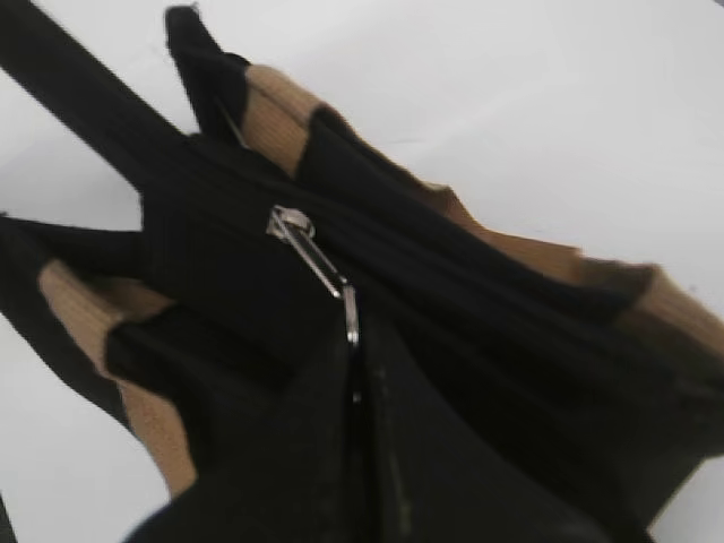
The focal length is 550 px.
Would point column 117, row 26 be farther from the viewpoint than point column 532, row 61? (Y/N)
Y

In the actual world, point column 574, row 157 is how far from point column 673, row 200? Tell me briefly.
6.1 cm

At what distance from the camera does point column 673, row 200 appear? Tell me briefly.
32.4 cm, roughly.

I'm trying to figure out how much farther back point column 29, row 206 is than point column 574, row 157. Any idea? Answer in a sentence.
Point column 29, row 206 sits 7.1 cm further back.

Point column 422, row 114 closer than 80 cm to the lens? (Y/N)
Y

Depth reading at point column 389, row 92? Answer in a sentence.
That's 39.3 cm.

